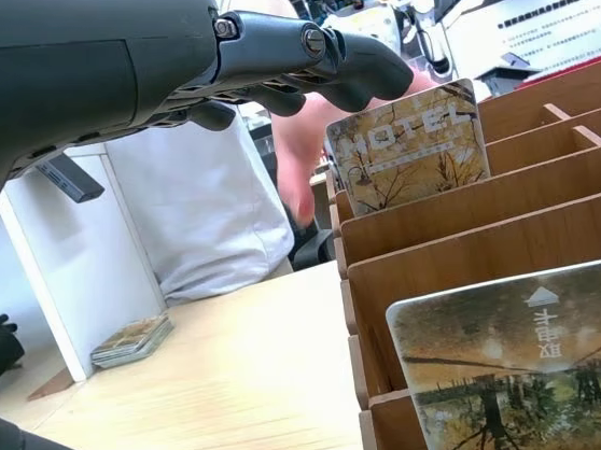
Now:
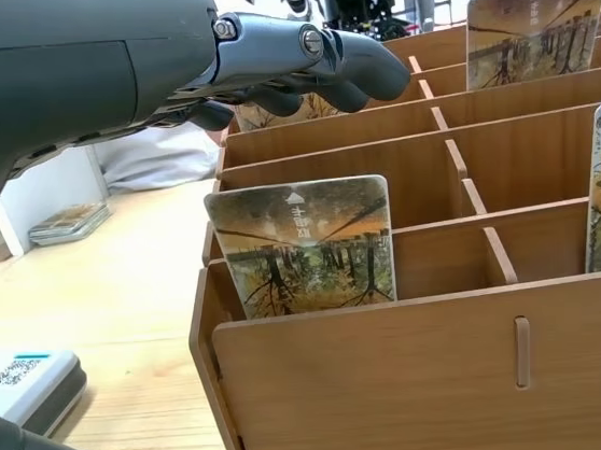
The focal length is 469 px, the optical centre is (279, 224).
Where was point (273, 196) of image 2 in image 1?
[504, 297]
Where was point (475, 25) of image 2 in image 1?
out of view
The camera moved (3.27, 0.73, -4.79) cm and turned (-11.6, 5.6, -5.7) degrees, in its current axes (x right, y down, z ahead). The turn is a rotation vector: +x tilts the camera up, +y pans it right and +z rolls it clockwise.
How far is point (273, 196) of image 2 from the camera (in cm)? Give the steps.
Same point in image 1: (504, 297)
Lens distortion: small
Without the rotation = (504, 297) rotated by (11.6, -5.6, 5.7) degrees = (444, 219)
Shift in x = 444 - 273 = 171 px
Pixels from centre = 444 - 279 = 165 px
Depth = (focal length · move right - pixels from centre · move ahead) / shift = (469 · 3.27 - 165 · (-4.79)) / 171 = (1533.63 - (-790.35)) / 171 = 2323.98 / 171 = 13.6 cm
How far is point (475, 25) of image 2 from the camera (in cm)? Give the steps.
Same point in image 1: out of view, so can't triangulate
Depth by eye ≈ 18.9 cm
